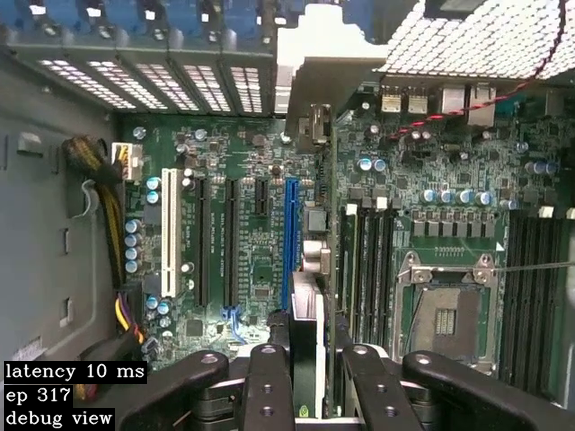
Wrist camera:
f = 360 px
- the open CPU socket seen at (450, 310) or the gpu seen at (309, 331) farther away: The open CPU socket
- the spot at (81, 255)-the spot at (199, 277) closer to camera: The spot at (81, 255)
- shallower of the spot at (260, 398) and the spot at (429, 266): The spot at (260, 398)
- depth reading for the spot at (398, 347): 256mm
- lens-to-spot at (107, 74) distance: 164mm
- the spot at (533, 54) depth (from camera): 172mm
